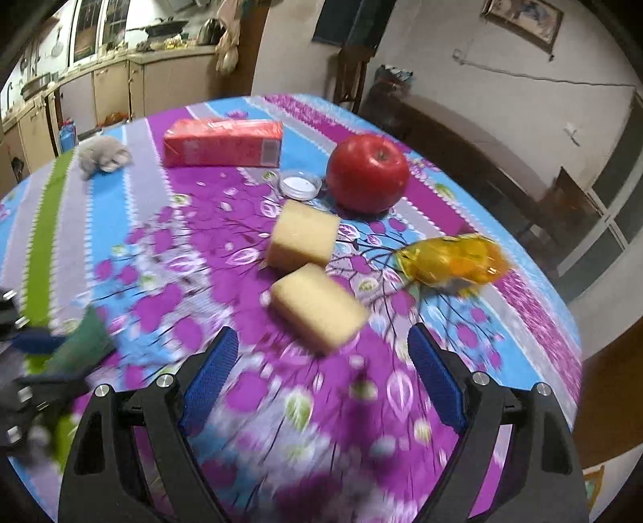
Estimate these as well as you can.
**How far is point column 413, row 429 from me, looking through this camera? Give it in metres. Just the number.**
0.13

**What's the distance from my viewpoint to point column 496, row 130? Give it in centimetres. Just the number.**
133

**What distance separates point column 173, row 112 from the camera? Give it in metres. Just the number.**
0.31

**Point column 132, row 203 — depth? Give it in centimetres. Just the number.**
18

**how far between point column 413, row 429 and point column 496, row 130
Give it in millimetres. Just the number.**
2092

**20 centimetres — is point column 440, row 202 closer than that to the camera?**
Nope

